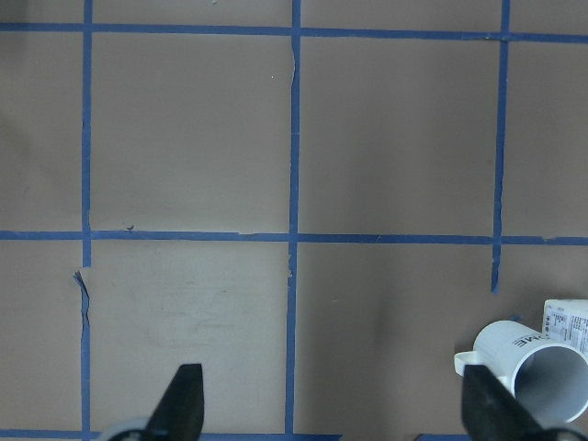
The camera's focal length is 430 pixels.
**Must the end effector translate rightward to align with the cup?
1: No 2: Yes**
2

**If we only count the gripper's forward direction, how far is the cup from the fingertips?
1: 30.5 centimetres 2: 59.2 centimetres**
1

